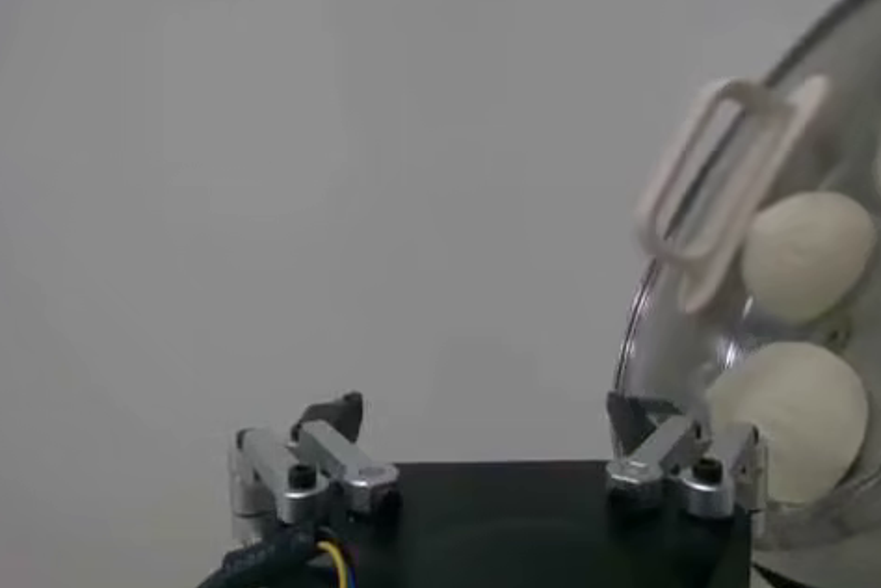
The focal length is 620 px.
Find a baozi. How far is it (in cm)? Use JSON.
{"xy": [809, 255], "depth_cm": 33.2}
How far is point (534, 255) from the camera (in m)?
0.598
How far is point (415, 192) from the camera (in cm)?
59.2
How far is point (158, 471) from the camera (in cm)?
61.6
